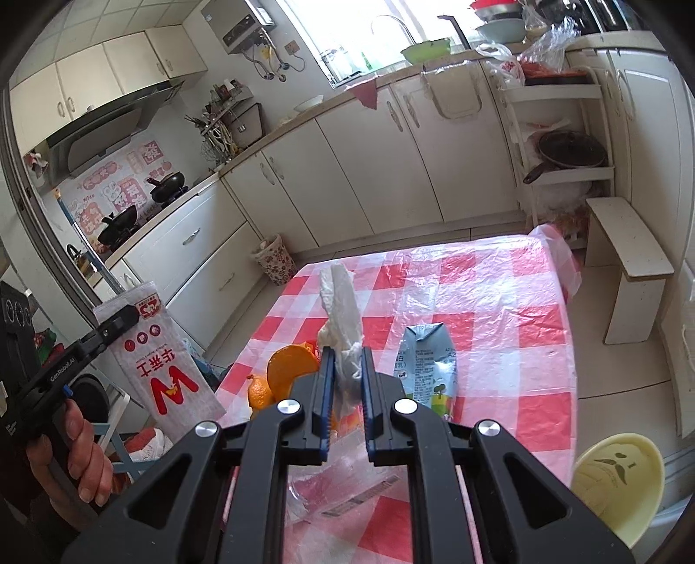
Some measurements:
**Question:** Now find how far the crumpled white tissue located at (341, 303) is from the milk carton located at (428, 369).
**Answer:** 6.1 inches.

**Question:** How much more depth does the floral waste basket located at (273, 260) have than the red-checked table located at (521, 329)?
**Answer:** 49.0 inches.

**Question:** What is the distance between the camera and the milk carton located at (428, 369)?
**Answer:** 9.4 inches.

